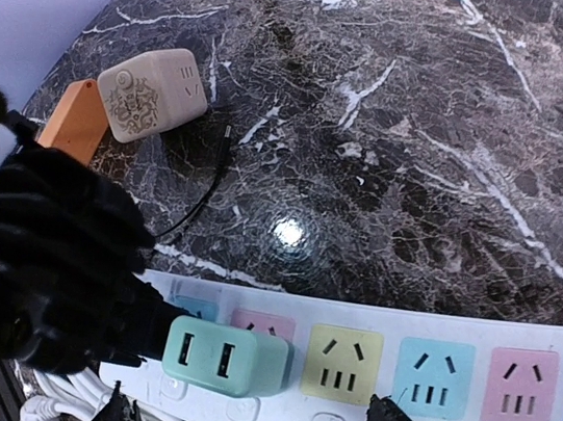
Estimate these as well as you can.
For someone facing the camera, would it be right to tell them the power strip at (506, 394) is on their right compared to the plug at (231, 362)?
no
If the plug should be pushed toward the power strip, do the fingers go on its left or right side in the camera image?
left
